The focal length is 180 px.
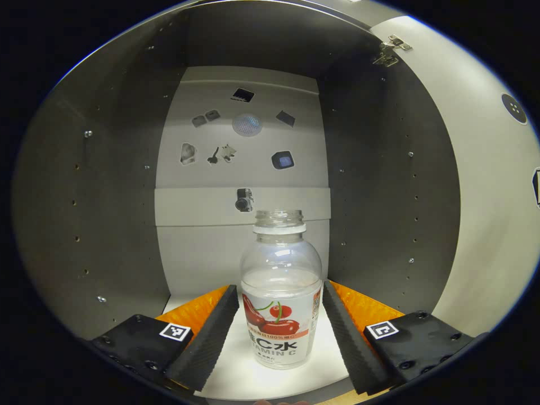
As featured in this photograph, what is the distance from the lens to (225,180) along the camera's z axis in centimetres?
32.7

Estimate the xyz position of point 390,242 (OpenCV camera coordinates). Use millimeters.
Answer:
(181, 68, 222)

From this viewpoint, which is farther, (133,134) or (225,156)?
(225,156)

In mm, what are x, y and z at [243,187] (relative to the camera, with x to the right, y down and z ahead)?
(-48, -32, 328)

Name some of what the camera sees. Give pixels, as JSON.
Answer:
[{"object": "clear bottle", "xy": [279, 292]}, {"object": "open door", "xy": [487, 185]}, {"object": "grey cabinet walls", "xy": [105, 214]}]

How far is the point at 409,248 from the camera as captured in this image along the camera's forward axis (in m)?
0.187

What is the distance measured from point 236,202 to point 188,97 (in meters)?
0.302

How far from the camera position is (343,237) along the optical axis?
32.9cm

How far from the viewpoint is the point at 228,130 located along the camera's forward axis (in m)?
0.337

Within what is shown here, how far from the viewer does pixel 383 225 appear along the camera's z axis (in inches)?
9.39

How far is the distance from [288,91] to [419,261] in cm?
49.3

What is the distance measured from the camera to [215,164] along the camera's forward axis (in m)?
0.325

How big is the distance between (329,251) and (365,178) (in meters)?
0.196

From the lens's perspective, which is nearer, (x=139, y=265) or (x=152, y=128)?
(x=139, y=265)

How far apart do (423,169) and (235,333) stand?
1.198 ft

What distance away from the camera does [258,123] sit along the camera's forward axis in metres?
0.354

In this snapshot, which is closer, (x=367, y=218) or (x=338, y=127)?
(x=367, y=218)

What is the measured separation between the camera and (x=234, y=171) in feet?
1.095
